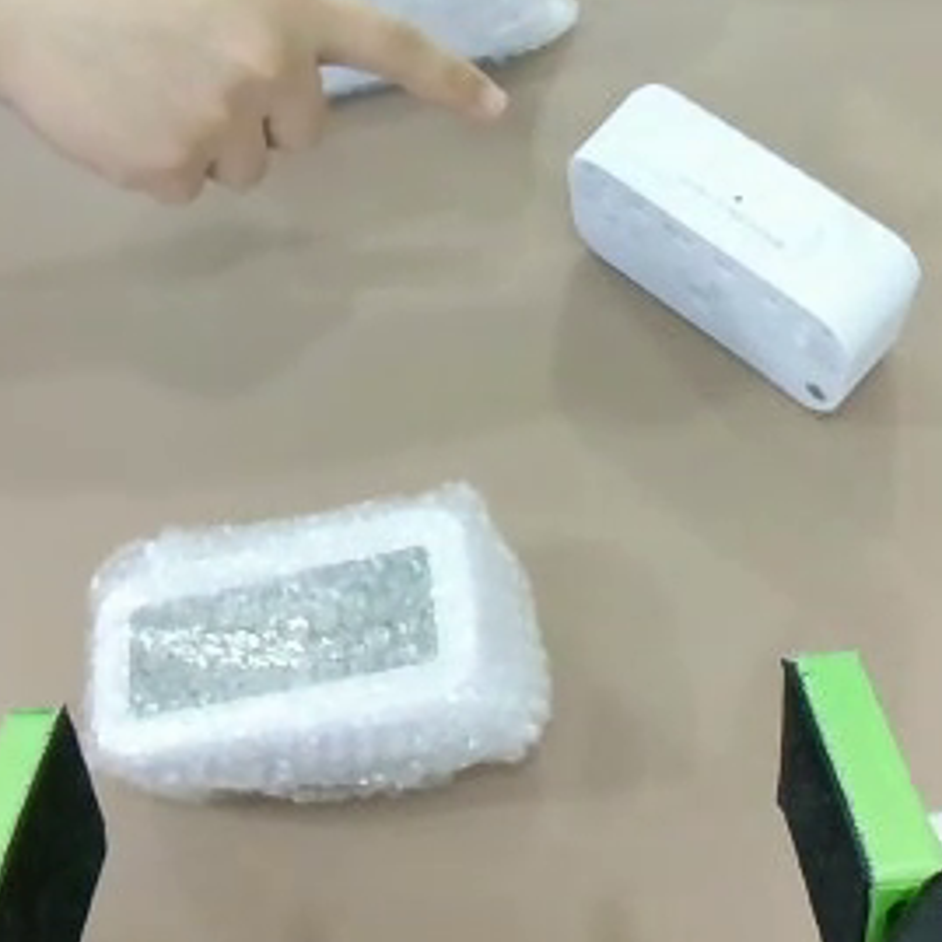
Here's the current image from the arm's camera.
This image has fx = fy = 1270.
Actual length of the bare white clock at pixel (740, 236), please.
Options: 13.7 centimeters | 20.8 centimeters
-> 13.7 centimeters
